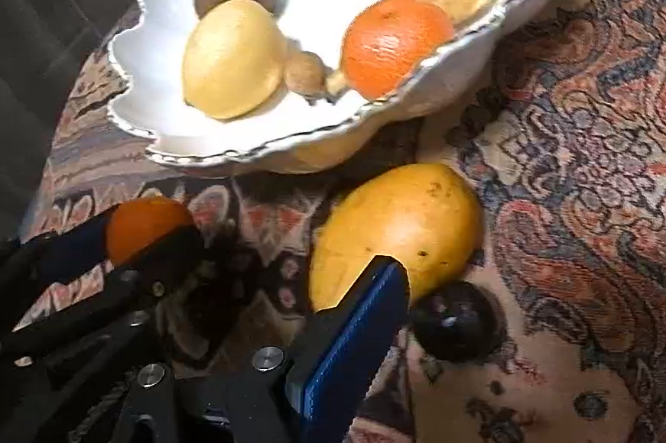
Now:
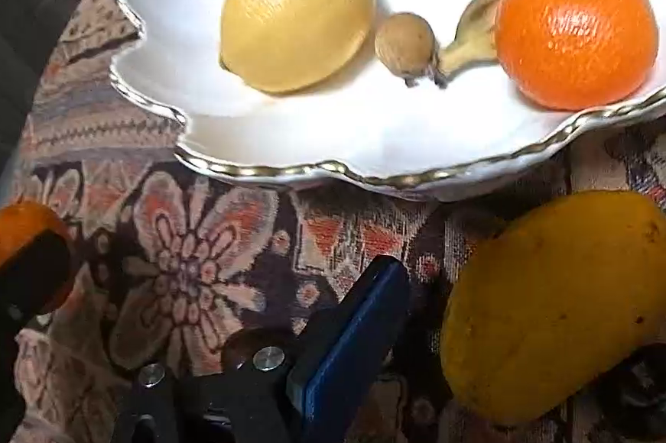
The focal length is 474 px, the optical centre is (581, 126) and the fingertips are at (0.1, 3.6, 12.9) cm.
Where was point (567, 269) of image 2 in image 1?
[372, 217]
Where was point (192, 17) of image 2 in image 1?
[164, 69]
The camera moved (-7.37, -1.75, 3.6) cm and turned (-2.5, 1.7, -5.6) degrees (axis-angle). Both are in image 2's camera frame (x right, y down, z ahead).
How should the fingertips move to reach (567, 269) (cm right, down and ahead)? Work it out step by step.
In image 1: (372, 217)
Lens distortion: too large to triangulate
Estimated depth ≈ 11.0 cm
Right of the camera = (x − centre x) × depth / focal length = (567 − 581) × 11.0 / 474 = -0.3 cm
Down from the camera = (y − centre y) × depth / focal length = (269 − 126) × 11.0 / 474 = 3.3 cm
From the fingertips = (right, down, depth) − fingertips = (-0.3, 3.3, 11.0) − (0.1, 3.6, 12.9) = (-0.4, -0.3, -1.9) cm
Between the fingers? yes
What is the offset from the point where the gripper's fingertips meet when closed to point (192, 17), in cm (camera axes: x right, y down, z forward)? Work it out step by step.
In image 1: (164, 69)
Lens distortion: too large to triangulate
Estimated depth ≈ 14.4 cm
Right of the camera ≈ -16.3 cm
Down from the camera ≈ -4.6 cm
From the fingertips = (right, down, depth) − fingertips = (-16.3, -4.6, 14.4) − (0.1, 3.6, 12.9) = (-16.4, -8.2, 1.5) cm
Between the fingers? no
